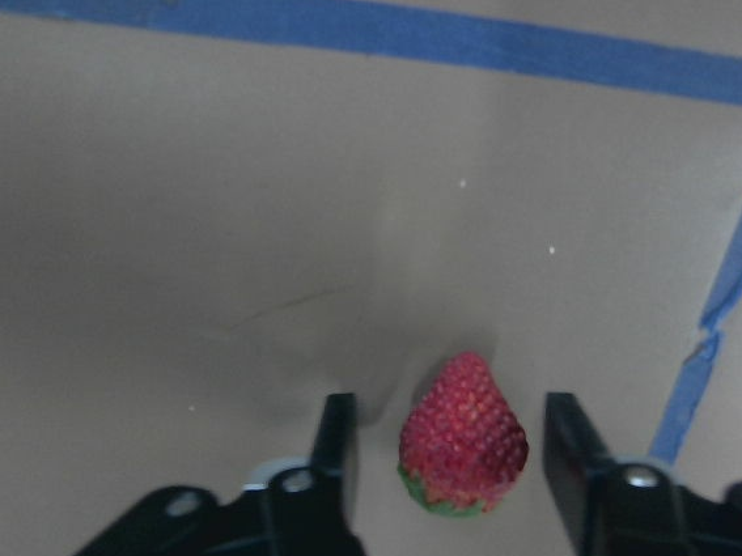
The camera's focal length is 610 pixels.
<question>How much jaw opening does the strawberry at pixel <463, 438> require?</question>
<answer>2.9 centimeters.</answer>
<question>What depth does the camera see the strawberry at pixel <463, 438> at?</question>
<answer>14.2 centimeters.</answer>
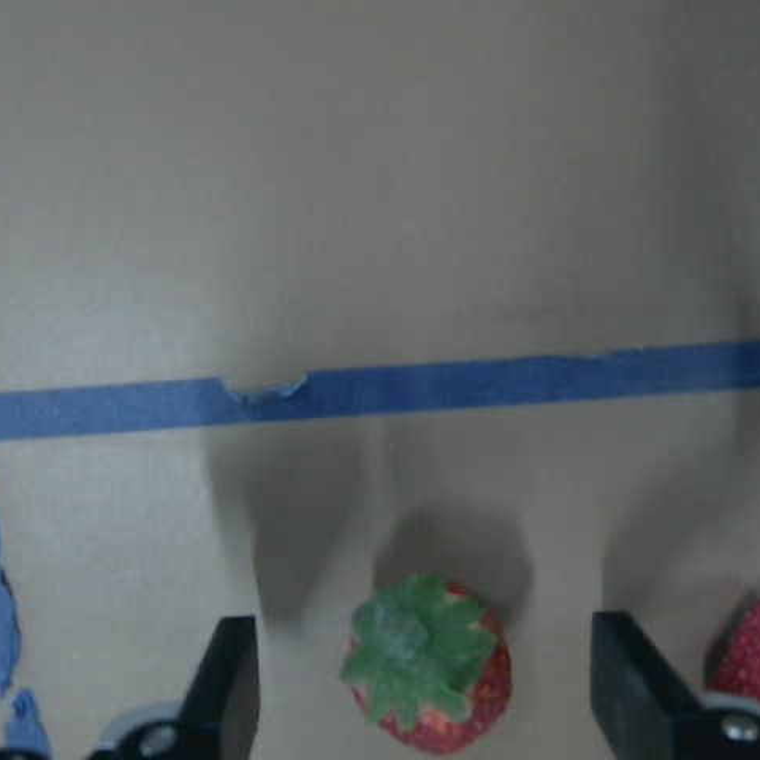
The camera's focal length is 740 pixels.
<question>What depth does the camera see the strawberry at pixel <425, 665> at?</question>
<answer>13.1 centimeters.</answer>
